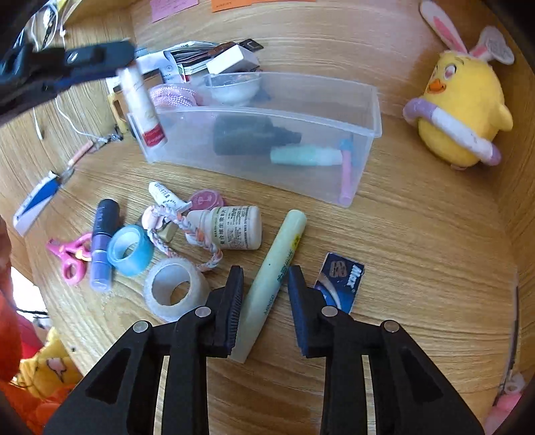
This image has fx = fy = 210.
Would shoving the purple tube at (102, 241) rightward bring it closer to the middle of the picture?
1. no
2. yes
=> 2. yes
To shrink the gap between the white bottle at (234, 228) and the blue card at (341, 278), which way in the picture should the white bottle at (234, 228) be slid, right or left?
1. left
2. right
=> 2. right
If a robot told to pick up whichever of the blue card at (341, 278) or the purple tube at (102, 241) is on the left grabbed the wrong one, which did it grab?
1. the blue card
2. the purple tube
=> 1. the blue card
